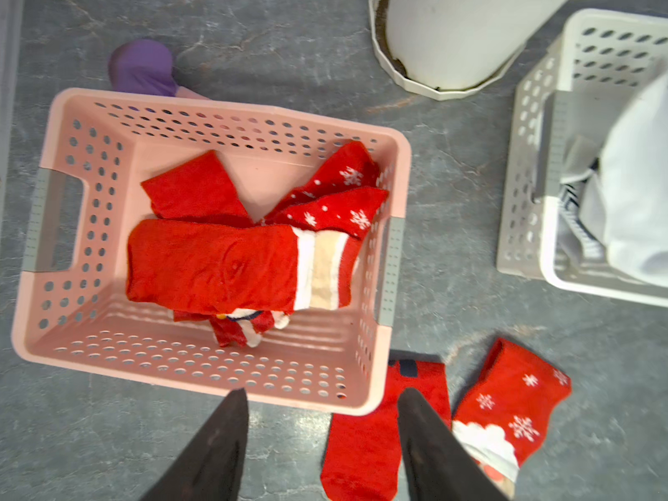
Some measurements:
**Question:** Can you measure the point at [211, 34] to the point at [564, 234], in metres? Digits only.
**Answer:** 0.420

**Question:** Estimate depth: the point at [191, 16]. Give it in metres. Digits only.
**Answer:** 0.309

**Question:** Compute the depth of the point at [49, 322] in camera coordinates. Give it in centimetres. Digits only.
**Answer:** 22.9

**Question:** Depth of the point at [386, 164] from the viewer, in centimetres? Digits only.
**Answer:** 25.5

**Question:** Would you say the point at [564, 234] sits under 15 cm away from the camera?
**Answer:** Nope.

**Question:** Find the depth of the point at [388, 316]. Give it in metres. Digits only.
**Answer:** 0.222

